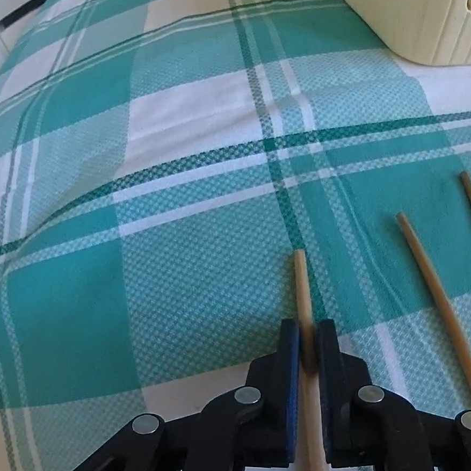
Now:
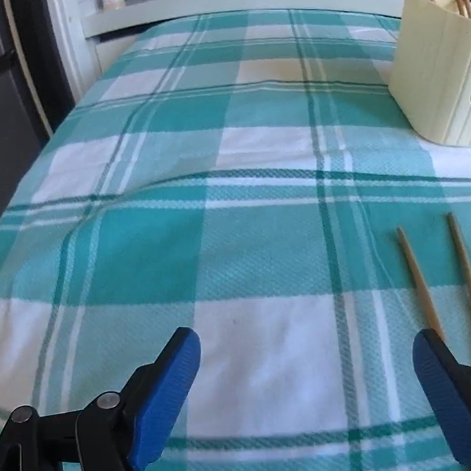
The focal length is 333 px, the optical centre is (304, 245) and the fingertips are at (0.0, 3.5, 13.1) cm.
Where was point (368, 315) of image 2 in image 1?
[377, 367]
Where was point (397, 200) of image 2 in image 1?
[388, 162]
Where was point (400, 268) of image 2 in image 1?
[411, 280]
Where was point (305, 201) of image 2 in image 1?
[256, 192]
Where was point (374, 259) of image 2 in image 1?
[372, 272]
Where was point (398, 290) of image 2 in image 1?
[413, 316]
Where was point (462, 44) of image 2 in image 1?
out of view
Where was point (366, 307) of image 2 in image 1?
[371, 355]
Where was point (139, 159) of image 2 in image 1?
[37, 178]
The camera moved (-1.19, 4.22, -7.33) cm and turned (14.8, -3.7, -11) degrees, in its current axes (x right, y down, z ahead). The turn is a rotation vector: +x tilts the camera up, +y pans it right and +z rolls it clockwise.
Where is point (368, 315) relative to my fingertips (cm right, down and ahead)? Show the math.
Match in image 1: (377, 367)
Lens distortion: small
With the camera's turn undone = (377, 367) rotated by (-14.8, 3.7, 11) degrees = (375, 497)
Shift in y = 497 − 315 = 182 px
Pixels from centre = 497 − 245 = 252 px
Depth = (focal length × move down − pixels from centre × move ahead) / shift = (333 × 4.22 − 252 × (-7.33)) / 182 = (1405.26 − (-1847.16)) / 182 = 3252.42 / 182 = 17.9 cm
Right of the camera ≈ 3.6 cm
Down from the camera ≈ 3.9 cm
From the fingertips = (right, down, depth) − fingertips = (3.6, 3.9, 17.9) − (0.0, 3.5, 13.1) = (3.6, 0.4, 4.8) cm
If I closed now, would that point be between the fingertips? no
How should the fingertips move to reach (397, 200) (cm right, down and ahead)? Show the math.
Match in image 1: (388, 162)
Lens distortion: small
With the camera's turn undone = (388, 162) rotated by (-14.8, 3.7, 11) degrees = (415, 268)
Shift in y = 268 − 200 = 68 px
Pixels from centre = 268 − 245 = 23 px
Depth = (focal length × move down − pixels from centre × move ahead) / shift = (333 × 4.22 − 23 × (-7.33)) / 68 = (1405.26 − (-168.59)) / 68 = 1573.85 / 68 = 23.1 cm
Right of the camera ≈ 6.7 cm
Down from the camera ≈ -3.3 cm
From the fingertips = (right, down, depth) − fingertips = (6.7, -3.3, 23.1) − (0.0, 3.5, 13.1) = (6.7, -6.8, 10.0) cm
If I closed now, would that point be between the fingertips? no
